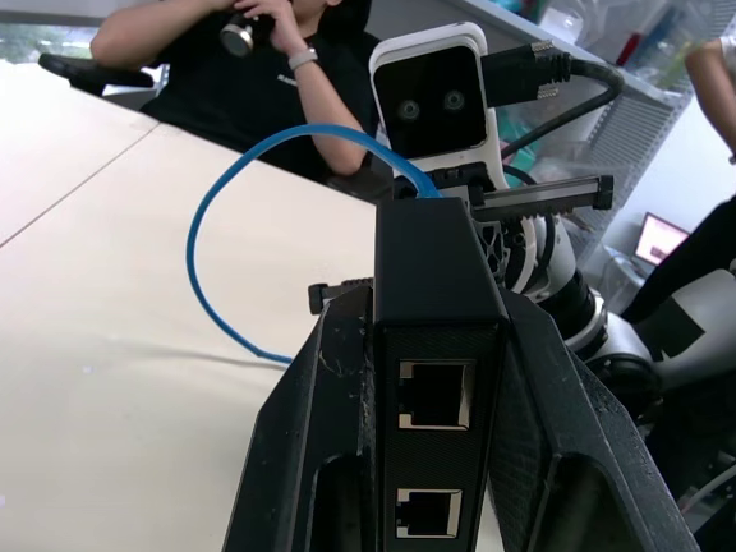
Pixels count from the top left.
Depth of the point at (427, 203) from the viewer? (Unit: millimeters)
Somewhere near 105 mm.

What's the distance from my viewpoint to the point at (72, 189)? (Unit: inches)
About 17.9 in from the camera.

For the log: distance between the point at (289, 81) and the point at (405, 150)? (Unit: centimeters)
Straight line: 88.2 cm.

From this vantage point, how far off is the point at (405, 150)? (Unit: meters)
Roughly 0.210 m.

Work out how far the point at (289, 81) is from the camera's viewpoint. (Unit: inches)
About 39.6 in from the camera.

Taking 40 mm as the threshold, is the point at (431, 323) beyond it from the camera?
yes

